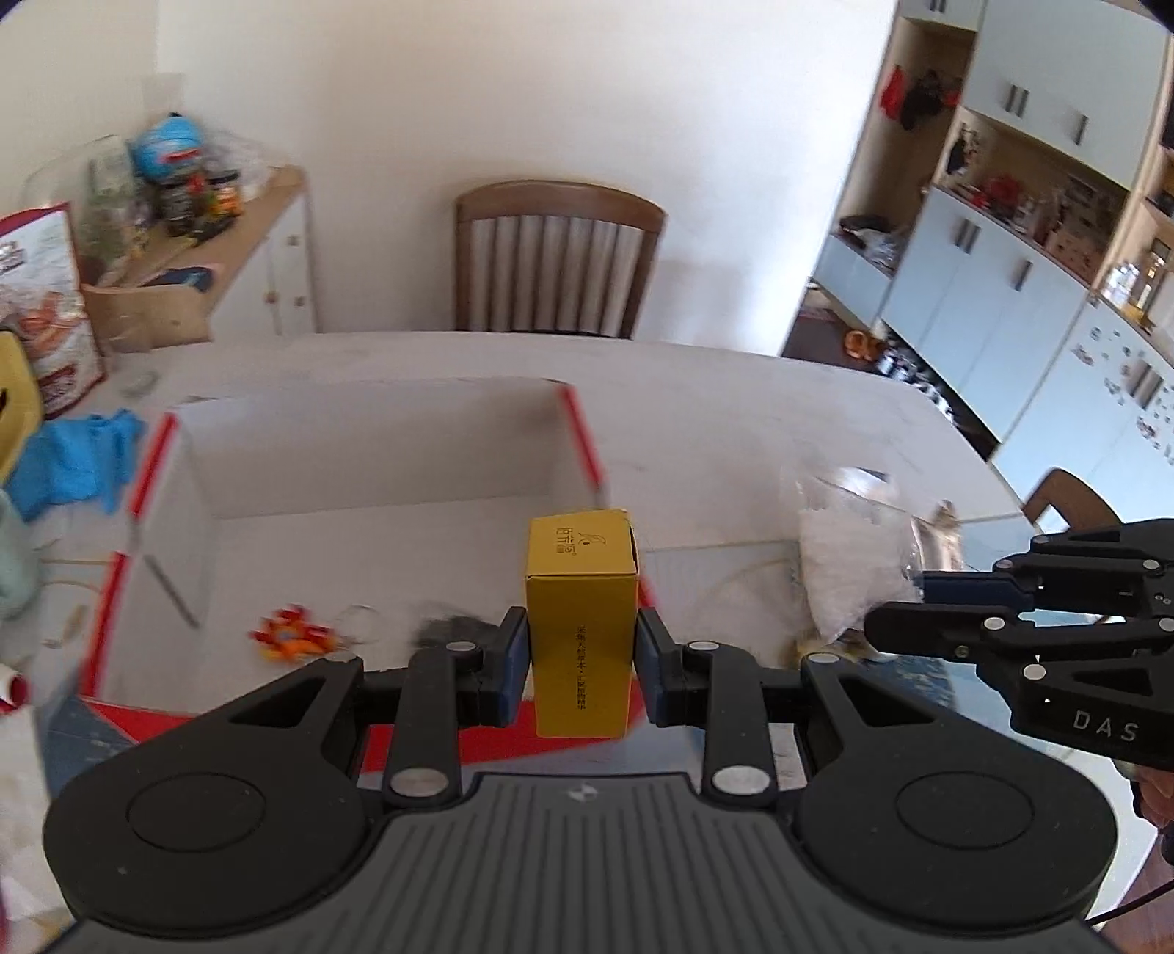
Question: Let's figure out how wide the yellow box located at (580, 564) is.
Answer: 1.1 inches

